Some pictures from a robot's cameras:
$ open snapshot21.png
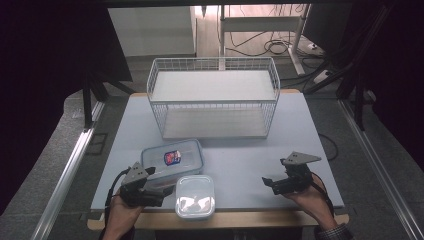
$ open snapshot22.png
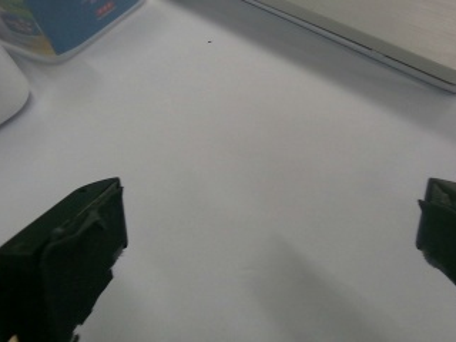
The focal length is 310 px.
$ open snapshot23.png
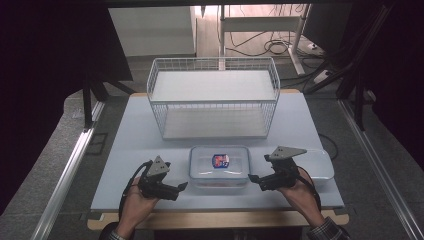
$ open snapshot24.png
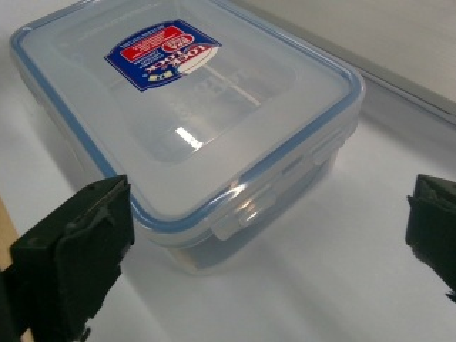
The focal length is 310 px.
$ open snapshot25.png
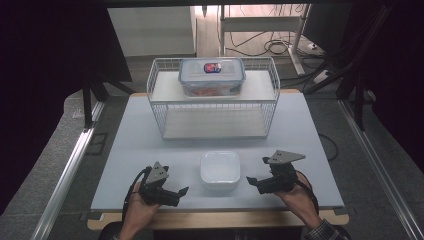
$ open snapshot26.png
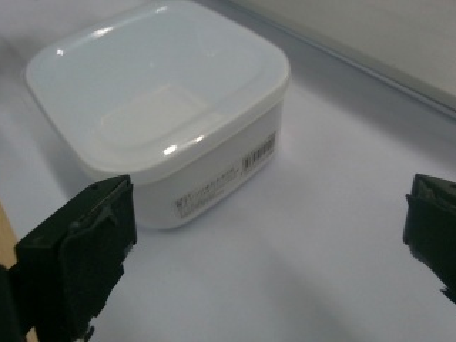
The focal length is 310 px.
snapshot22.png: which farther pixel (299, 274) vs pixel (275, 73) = pixel (275, 73)
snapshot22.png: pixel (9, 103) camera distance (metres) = 0.203
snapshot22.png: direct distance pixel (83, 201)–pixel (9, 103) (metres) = 0.171
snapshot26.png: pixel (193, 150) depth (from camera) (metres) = 0.132
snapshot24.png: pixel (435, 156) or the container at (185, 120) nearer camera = container at (185, 120)
